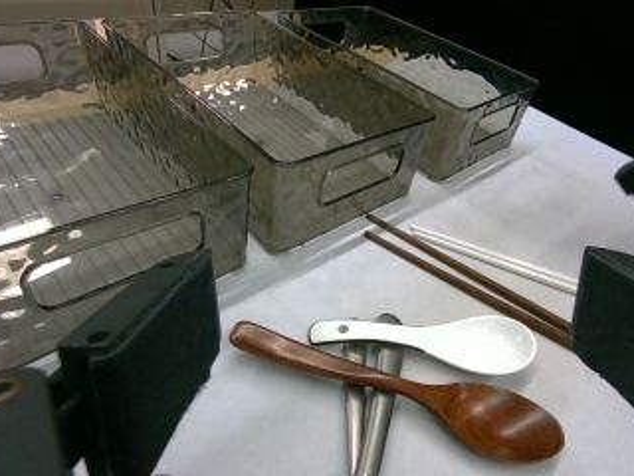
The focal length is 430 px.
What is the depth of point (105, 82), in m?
0.372
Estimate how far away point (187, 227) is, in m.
0.299
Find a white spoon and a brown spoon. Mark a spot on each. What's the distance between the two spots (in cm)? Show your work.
White spoon: pixel (486, 344), depth ≈ 26.2 cm
Brown spoon: pixel (500, 423), depth ≈ 22.0 cm
Difference in the image plane ≈ 3.1 cm
Depth difference = 26.2 - 22.0 = 4.2 cm
Straight-line distance = sqrt(difference in the image plane^2 + depth difference^2) = sqrt(3.1^2 + 4.2^2) = 5.2 cm
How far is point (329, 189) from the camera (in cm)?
36.5
